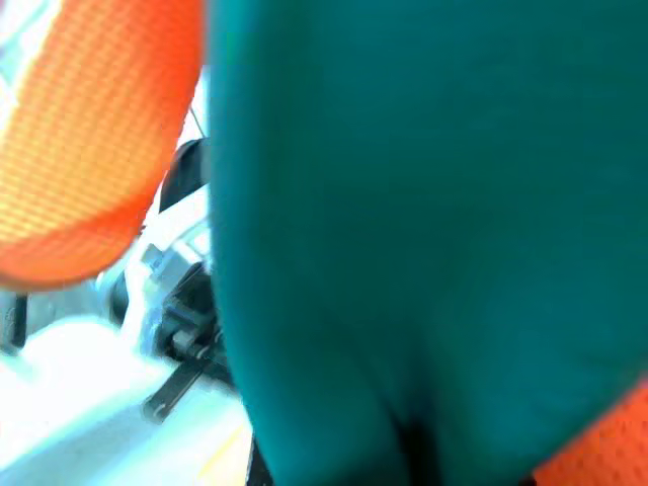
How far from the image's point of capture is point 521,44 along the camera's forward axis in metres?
0.048

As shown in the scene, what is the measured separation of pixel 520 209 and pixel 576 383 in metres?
0.027

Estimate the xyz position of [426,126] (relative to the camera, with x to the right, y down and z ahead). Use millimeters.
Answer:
(14, -15, 51)

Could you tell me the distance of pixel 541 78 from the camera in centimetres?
4.8

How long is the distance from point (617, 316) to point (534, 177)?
2.2 cm

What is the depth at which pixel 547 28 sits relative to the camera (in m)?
0.047

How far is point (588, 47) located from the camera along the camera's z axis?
0.155ft

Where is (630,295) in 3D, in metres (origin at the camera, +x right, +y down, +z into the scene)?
(0.042, 0.007, 0.053)

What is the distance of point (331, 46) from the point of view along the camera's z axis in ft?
0.166

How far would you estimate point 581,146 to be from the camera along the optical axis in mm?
50

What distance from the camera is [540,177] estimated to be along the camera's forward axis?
0.051m

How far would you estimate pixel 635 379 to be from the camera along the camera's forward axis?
0.055 m

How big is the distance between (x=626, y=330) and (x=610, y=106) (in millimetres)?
30

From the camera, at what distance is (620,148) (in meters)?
0.049

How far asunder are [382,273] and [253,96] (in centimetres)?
3.0

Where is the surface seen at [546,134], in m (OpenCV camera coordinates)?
(0.029, -0.014, 0.050)

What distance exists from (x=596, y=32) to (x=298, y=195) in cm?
4.1
